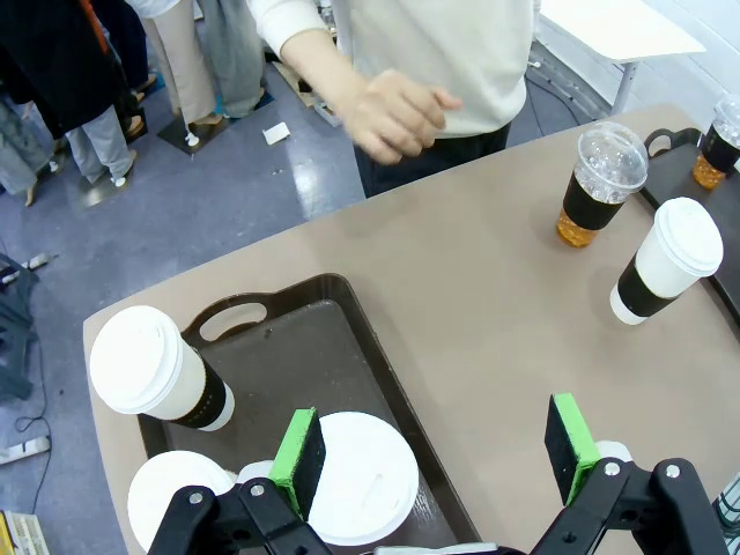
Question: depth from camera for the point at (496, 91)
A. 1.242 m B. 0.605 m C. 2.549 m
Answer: B.

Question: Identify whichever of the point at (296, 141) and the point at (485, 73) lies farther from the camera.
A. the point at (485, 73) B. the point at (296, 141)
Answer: B.

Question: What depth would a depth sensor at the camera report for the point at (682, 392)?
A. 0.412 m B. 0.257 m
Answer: A.

